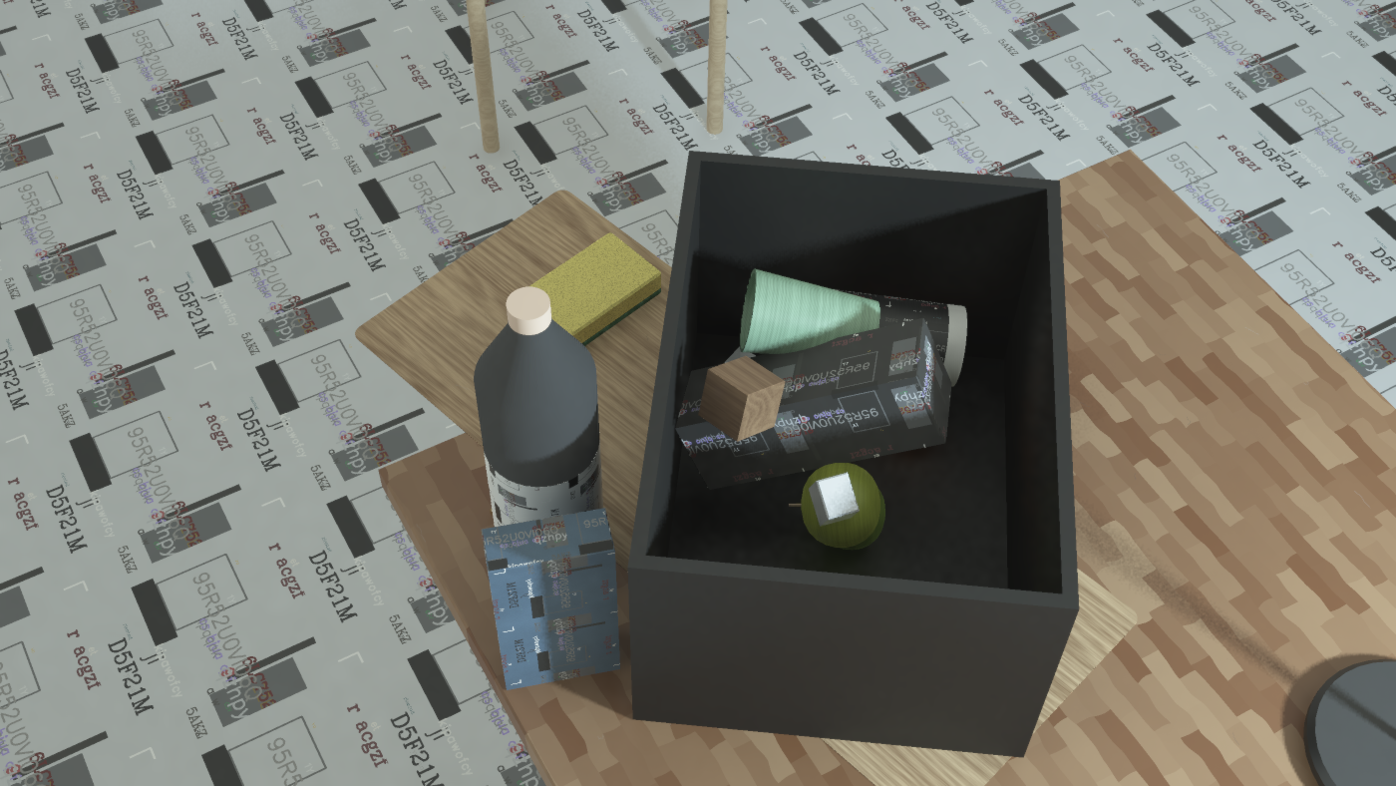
With the box @ 831,407 as zero, what's the depth of point 90,197?
A: 0.35 meters
B: 3.04 meters
C: 1.48 meters
D: 0.72 meters
C: 1.48 meters
With the cup @ 799,314 as zero, what's the depth of point 1138,125?
A: 1.59 meters
B: 0.88 meters
A: 1.59 meters
With the bottle @ 538,416 as zero, what's the depth of point 863,253?
A: 0.06 meters
B: 0.12 meters
C: 0.03 meters
D: 0.25 meters
D: 0.25 meters
With point 1049,388 as zero, what's the depth of point 229,565?
A: 0.50 meters
B: 0.74 meters
C: 1.09 meters
C: 1.09 meters
With point 1004,615 as zero, what's the depth of point 1395,330?
A: 1.50 meters
B: 0.76 meters
A: 1.50 meters
How much is the distance from point 1049,388 to the box @ 831,407?
A: 0.26 meters
B: 0.16 meters
B: 0.16 meters
How long would a straight line from the cup @ 799,314 to the bottle @ 538,416 be?
A: 0.25 meters
B: 0.17 meters
A: 0.25 meters
